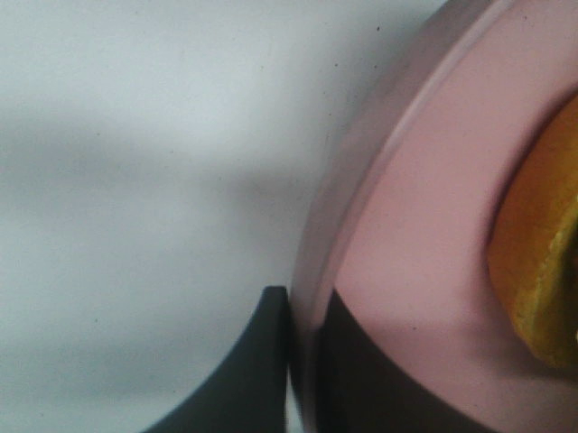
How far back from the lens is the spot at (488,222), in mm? 139 millimetres
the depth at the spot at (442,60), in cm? 7.7 centimetres
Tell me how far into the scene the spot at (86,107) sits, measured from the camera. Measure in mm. 140 millimetres
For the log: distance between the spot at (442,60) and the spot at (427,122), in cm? 3.6 centimetres
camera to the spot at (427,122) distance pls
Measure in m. 0.111 metres
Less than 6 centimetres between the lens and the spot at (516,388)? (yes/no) No
